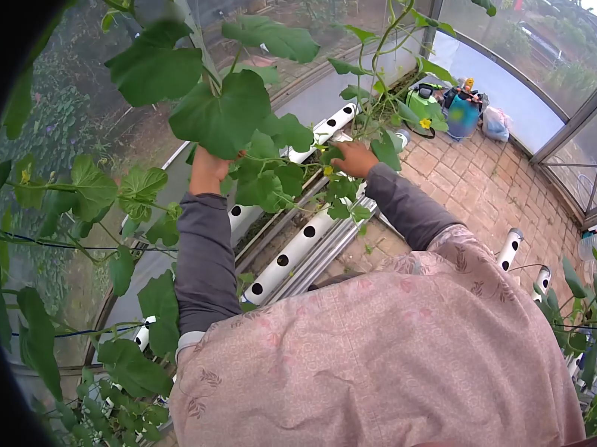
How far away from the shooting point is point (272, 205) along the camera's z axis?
34.67 inches

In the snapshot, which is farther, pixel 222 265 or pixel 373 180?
pixel 373 180

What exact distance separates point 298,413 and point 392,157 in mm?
559

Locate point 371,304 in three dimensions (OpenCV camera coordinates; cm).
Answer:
(7.9, 9.0, 23.4)

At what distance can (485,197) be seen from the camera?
1.221m

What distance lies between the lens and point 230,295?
34.6 centimetres

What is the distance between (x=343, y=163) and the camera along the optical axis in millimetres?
509

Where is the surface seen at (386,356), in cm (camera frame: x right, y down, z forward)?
(7.9, 12.6, 17.9)

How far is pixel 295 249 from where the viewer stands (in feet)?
2.802

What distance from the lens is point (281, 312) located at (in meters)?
0.262

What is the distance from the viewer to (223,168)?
0.404 m

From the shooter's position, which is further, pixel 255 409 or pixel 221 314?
pixel 221 314

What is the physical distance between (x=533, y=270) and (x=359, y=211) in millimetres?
1546

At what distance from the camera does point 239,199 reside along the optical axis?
19.23 inches

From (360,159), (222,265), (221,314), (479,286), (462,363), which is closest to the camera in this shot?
(462,363)

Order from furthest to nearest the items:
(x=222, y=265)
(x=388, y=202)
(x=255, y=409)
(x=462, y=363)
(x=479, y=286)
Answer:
(x=388, y=202) > (x=222, y=265) > (x=479, y=286) > (x=255, y=409) > (x=462, y=363)

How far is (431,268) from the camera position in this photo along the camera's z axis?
9.85 inches

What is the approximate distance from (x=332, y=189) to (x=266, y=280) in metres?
0.416

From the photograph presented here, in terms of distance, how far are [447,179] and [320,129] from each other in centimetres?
98.9

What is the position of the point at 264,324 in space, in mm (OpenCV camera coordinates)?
(-42, 115, 245)

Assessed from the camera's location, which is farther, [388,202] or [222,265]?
[388,202]

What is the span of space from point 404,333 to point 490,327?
8.8 centimetres

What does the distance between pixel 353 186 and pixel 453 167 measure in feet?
3.659
